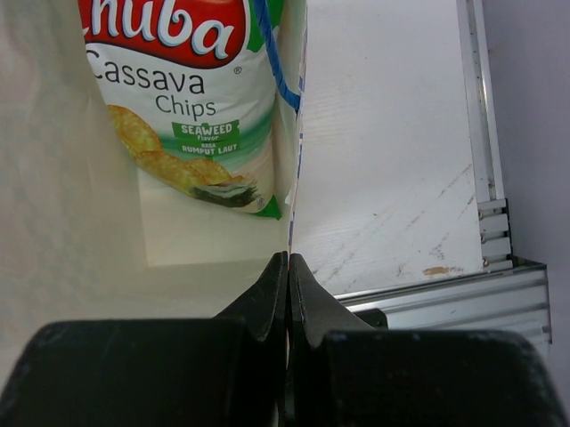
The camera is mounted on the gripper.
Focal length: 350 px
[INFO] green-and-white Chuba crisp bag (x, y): x=191, y=99
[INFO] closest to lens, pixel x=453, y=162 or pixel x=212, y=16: pixel x=212, y=16
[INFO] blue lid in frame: Nope.
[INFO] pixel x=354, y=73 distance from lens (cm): 39.6
